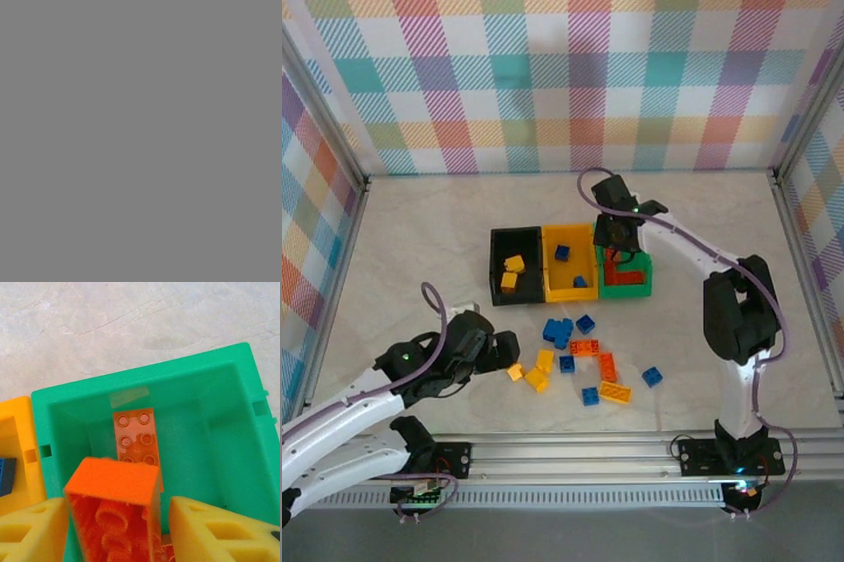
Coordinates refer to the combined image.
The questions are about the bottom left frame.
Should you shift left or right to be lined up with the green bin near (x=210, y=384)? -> right
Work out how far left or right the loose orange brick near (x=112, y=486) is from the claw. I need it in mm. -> 2 to the left
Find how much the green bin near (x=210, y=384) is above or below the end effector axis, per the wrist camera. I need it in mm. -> 30 up
